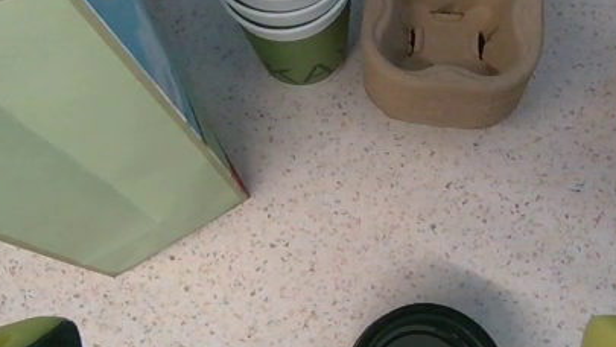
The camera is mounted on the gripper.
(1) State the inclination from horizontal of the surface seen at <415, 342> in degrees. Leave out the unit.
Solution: 27
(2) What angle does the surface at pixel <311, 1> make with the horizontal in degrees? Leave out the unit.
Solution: 87
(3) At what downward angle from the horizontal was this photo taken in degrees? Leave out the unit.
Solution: 71
